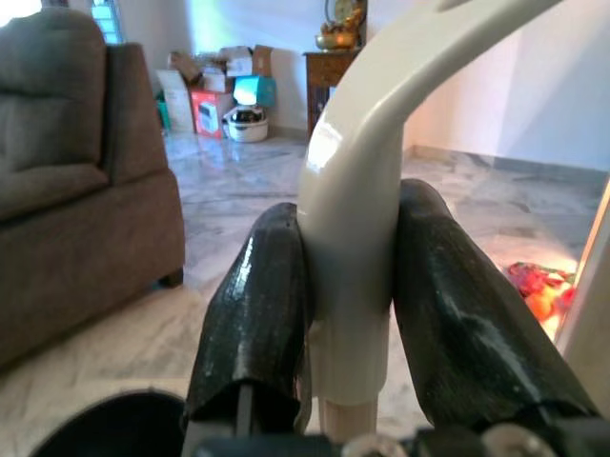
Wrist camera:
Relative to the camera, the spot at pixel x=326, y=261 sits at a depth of 7.9 cm.
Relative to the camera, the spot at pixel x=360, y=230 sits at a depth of 7.3 cm.
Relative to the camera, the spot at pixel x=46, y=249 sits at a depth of 93.8 cm.
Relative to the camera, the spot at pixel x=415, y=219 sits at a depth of 7.3 cm.
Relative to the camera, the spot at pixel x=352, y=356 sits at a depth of 9.2 cm.
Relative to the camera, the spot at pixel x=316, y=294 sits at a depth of 8.5 cm.
